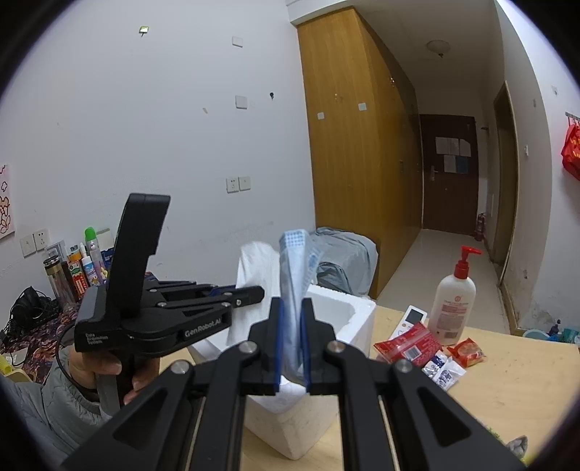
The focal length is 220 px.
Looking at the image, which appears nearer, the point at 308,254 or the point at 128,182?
the point at 308,254

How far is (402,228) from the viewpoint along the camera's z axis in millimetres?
2187

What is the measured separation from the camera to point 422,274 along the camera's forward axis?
6.699 ft

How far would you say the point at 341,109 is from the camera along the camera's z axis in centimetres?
142.2

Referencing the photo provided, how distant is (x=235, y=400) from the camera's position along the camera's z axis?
0.172 ft

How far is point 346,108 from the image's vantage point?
139.7cm

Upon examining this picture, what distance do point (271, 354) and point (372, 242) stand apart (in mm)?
1693

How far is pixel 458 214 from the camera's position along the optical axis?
117.15 inches

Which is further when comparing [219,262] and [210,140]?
[219,262]

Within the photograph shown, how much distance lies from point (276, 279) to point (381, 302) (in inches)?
66.98

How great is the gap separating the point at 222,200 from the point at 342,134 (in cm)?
101.9

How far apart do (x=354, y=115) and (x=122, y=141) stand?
148.5 cm

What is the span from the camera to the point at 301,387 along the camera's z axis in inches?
6.02

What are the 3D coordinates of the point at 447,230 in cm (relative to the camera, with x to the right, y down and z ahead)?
(275.8, -29.1, 319.5)

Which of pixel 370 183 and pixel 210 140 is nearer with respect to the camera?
pixel 210 140

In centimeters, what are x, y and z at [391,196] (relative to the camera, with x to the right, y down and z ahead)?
(85.2, -42.3, 170.5)

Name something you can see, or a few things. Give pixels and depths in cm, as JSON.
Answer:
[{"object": "remote", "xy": [411, 317], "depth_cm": 40.7}, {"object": "lotion bottle", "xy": [452, 300], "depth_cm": 30.1}]

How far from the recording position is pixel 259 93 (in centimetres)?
122.3
